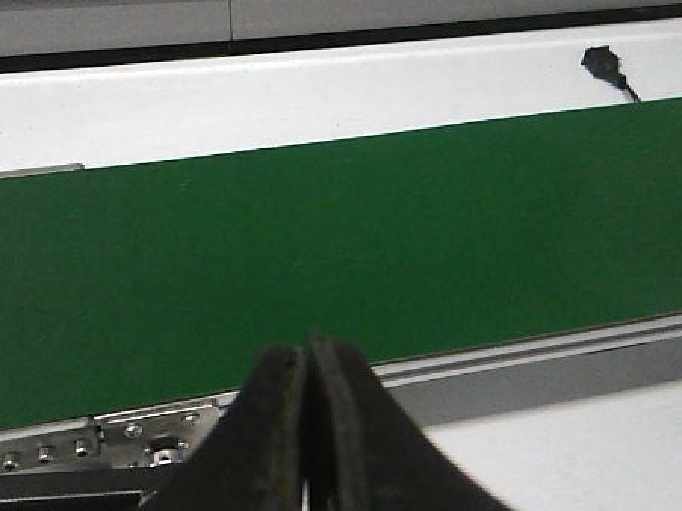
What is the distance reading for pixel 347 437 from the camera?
8.4 centimetres

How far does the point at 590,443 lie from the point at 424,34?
1.181ft

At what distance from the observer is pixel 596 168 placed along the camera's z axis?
43.5 cm

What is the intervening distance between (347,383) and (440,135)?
14.21 inches

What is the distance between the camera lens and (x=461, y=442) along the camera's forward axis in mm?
401

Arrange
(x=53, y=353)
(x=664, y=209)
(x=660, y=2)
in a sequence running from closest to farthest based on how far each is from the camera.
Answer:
(x=53, y=353) < (x=664, y=209) < (x=660, y=2)

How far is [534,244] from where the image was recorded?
39.5 cm

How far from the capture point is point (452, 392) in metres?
0.38

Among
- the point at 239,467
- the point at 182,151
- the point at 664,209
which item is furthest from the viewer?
the point at 182,151

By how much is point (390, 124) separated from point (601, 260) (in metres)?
0.21

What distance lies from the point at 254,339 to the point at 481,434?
14.0cm

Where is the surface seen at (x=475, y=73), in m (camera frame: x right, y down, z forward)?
(0.107, -0.146, 0.597)

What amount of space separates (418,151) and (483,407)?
14.6 centimetres

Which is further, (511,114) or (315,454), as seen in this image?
(511,114)

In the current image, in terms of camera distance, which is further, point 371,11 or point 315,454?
point 371,11

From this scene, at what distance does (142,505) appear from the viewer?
7.0 centimetres

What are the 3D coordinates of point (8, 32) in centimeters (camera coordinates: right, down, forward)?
(-24.3, -16.3, 53.1)

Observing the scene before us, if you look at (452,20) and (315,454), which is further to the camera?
(452,20)

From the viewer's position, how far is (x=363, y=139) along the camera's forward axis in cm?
43.4

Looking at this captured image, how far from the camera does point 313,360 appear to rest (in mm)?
108

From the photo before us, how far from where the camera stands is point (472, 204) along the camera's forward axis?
409mm

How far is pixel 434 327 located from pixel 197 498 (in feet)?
0.96

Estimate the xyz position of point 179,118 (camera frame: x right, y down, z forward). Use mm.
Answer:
(-118, -100, 537)
